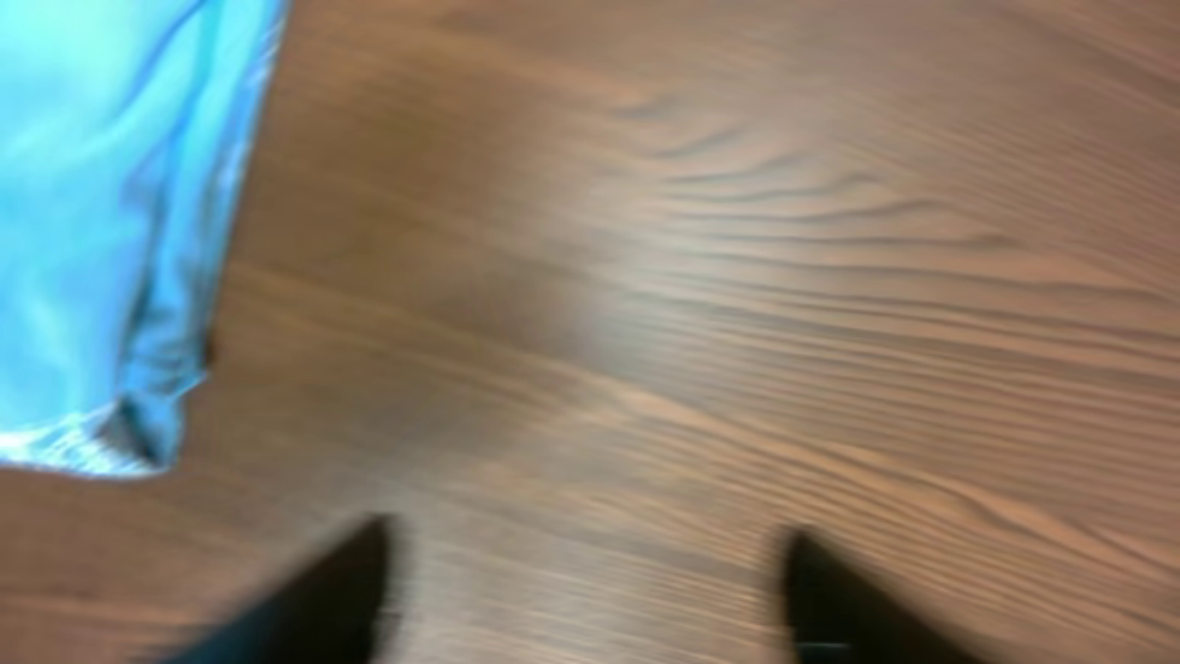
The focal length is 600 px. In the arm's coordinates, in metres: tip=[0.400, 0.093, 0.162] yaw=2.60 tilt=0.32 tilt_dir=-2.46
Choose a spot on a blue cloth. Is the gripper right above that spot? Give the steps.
Blue cloth: pixel (133, 74)
Spot straight below the gripper: (546, 350)
Offset right in the picture ~ -0.143 m
Offset up in the picture ~ 0.103 m
Picture right, in the arm's axes = (cos(yaw), sin(yaw)) = (cos(2.60), sin(2.60)) = (-0.857, 0.516)
Picture up, in the arm's axes = (-sin(yaw), cos(yaw)) = (-0.516, -0.857)
Move = offset right * picture right + offset up * picture up = -0.143 * (-0.857, 0.516) + 0.103 * (-0.516, -0.857) = (0.069, -0.162) m
Target = tip + move = (0.400, 0.093) + (0.069, -0.162) = (0.469, -0.069) m
Length of the move = sqrt(0.069**2 + (-0.162)**2) = 0.176 m
Lined up (within 0.02 m)? 0.176 >= 0.02, so no
